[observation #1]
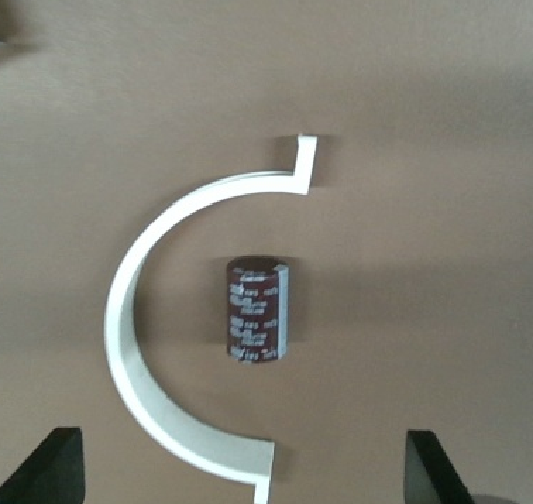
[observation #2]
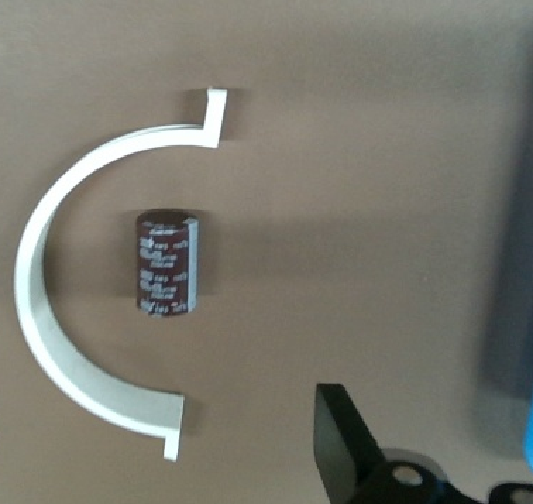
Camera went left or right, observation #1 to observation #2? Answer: right
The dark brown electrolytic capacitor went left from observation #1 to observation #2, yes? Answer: yes
